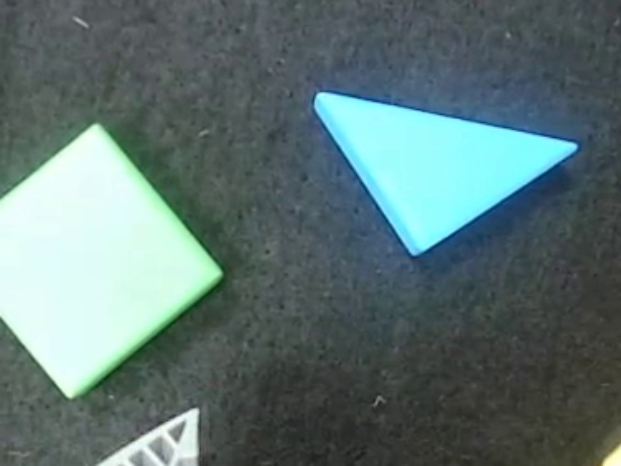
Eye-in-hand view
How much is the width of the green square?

Roughly 3.5 centimeters.

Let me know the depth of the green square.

Roughly 13.1 centimeters.

